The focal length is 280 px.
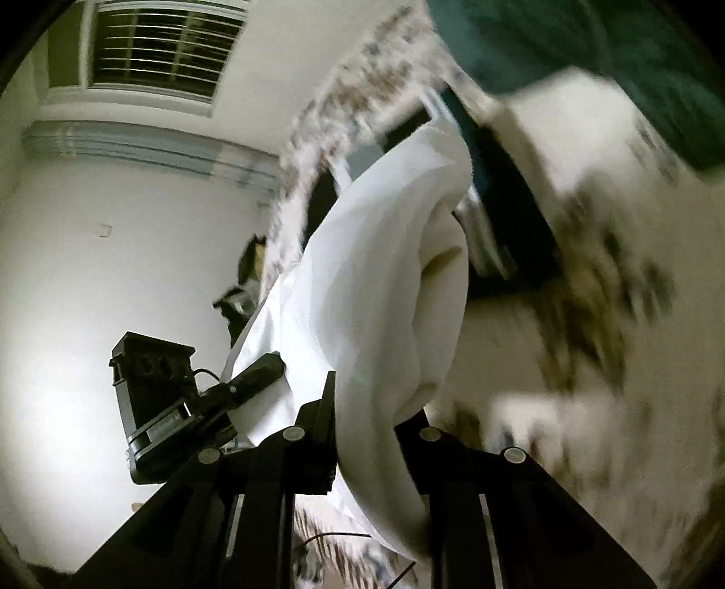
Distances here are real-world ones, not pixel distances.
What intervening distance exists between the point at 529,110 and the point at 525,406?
0.364m

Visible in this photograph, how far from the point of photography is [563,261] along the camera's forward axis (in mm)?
228

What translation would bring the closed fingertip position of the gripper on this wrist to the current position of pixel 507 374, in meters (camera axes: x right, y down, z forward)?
(0.167, 0.035, 0.143)

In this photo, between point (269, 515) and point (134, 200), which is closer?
point (269, 515)

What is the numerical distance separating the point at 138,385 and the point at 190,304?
1.733m

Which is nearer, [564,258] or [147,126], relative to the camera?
[564,258]

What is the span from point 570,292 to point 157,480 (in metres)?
0.404

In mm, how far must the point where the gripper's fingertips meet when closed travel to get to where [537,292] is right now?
235

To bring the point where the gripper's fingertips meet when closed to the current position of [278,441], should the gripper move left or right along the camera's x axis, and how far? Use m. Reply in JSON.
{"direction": "left", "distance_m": 0.024}

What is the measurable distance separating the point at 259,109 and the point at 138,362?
153.0 cm

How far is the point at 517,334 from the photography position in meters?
0.269

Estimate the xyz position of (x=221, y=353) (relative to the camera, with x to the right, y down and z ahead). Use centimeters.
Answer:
(-93.2, 31.0, 180.6)

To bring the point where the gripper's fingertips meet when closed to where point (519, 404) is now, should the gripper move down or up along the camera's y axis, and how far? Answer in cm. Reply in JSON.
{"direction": "down", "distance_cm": 6.5}

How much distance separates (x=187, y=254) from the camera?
162.9 cm

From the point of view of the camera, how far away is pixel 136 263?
1.416 meters

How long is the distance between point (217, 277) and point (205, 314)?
10.70 inches

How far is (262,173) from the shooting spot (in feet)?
5.302

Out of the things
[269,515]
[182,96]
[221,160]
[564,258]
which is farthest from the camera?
[221,160]

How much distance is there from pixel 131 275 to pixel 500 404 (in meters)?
1.994

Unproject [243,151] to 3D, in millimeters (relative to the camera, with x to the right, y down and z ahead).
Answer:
(-709, -1008, 1492)

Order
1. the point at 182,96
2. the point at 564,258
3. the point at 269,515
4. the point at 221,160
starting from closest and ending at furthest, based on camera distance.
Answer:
1. the point at 269,515
2. the point at 564,258
3. the point at 182,96
4. the point at 221,160

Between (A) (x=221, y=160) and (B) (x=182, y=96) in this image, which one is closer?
(B) (x=182, y=96)

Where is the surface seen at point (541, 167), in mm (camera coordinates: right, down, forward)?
(217, -164, 242)

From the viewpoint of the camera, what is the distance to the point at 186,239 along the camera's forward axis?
5.312 feet

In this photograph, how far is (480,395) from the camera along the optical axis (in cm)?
29.5

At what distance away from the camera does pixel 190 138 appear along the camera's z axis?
4.226 ft

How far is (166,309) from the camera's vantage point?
155.8 cm
